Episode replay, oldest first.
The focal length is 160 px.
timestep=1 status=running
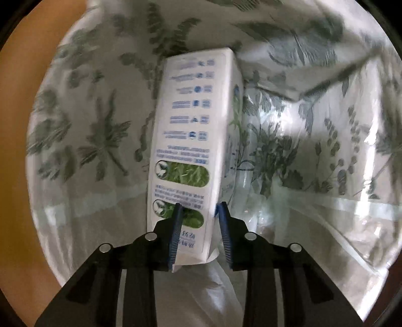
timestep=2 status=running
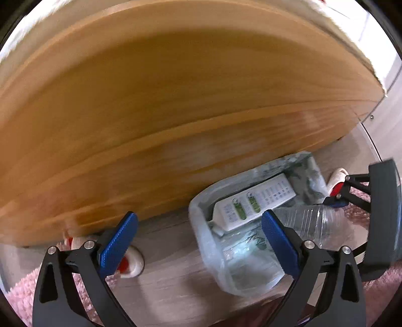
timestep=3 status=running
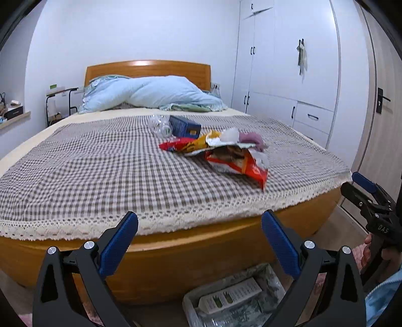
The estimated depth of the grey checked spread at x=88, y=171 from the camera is 26.8 centimeters.
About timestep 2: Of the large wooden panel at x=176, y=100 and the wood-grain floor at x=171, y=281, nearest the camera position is the large wooden panel.
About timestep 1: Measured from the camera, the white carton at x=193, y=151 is 10.4 centimeters away.
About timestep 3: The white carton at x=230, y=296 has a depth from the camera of 36.4 centimeters.
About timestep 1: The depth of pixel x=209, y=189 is 10.2 centimeters.
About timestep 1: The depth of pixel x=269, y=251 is 6.1 centimeters.
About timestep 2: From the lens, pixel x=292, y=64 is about 7.6 centimeters away.
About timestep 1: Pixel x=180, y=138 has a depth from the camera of 10.7 centimeters.
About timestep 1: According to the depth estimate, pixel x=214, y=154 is 9.9 centimeters from the camera.
